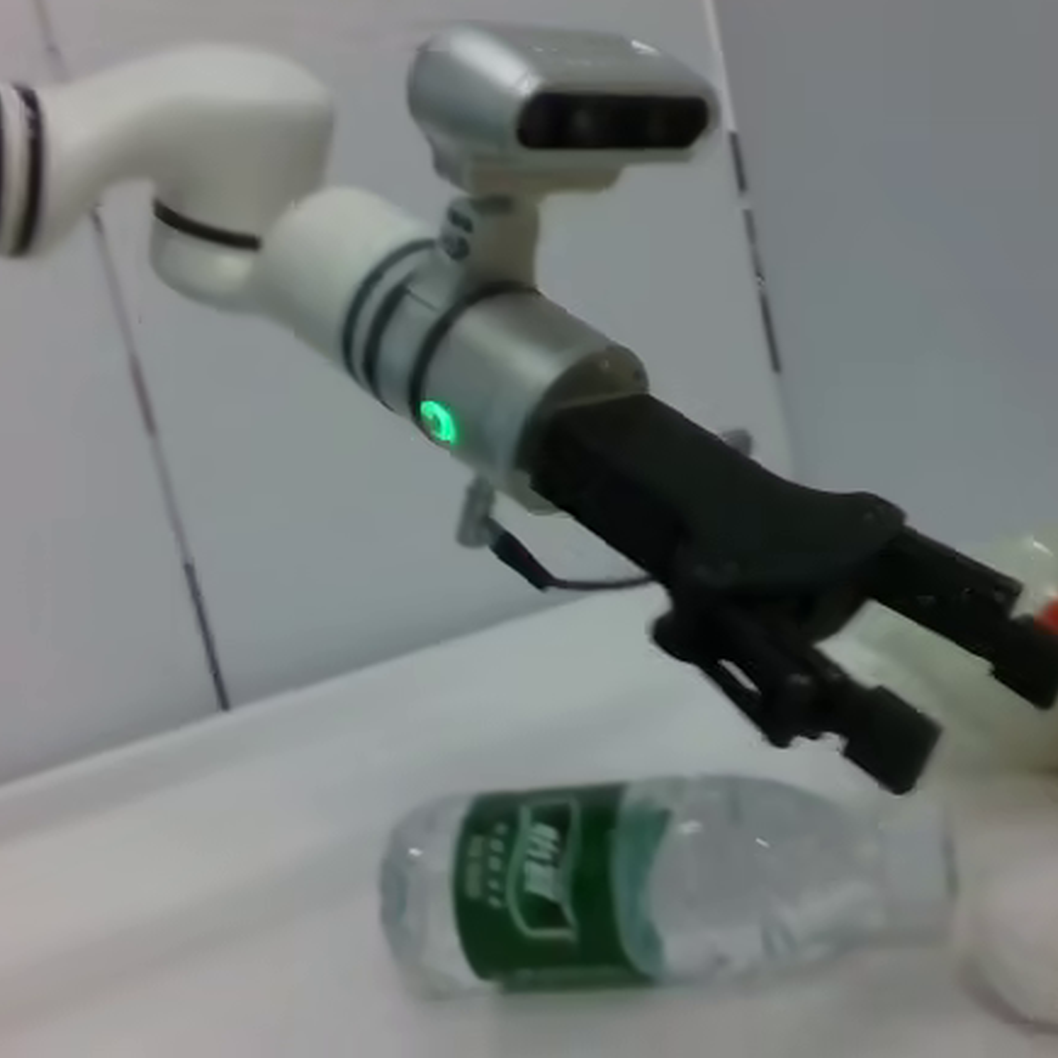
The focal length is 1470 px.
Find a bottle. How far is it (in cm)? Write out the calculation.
Pixel: (655, 881)
Edges: (379, 901), (947, 863)
Size in pixels = √((947 - 379)² + (901 - 863)²) = 569 px
Real size ≈ 17.5 cm
Distance from the camera = focal length × real size / size in pixels = 1470 × 17.5 / 569 = 45.2 cm
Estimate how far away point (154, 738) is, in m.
0.850
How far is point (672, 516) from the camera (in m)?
0.403
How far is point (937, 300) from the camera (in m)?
0.835
